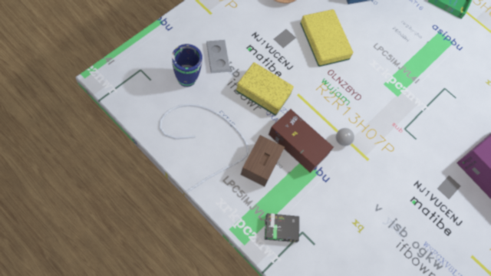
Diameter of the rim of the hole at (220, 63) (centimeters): 1.7
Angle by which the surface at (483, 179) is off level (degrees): 90
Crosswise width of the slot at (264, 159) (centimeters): 1.0
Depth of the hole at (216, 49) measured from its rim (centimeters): 0.5
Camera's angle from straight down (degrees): 24
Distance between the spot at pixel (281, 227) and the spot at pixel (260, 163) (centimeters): 10.7
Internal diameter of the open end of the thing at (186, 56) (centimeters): 4.2
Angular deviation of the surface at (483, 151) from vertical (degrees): 90
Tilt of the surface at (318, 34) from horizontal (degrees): 0
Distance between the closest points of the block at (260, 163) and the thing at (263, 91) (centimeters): 6.2
